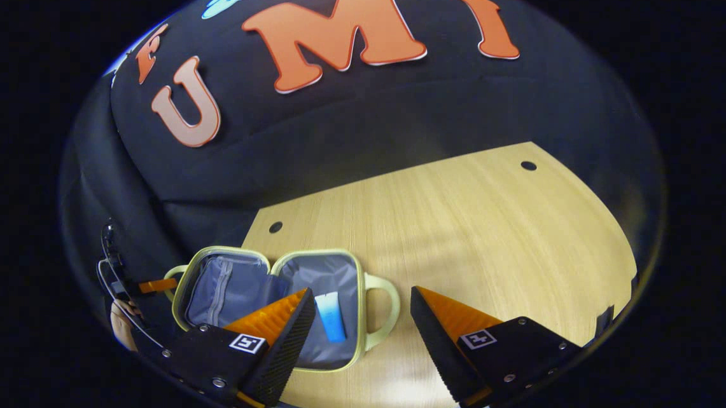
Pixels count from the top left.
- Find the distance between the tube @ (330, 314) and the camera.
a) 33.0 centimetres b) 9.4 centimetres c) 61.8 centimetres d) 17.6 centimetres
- a)
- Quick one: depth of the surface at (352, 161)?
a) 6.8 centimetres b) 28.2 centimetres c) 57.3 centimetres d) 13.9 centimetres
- c)
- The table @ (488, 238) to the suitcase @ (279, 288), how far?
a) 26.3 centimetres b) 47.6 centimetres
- b)
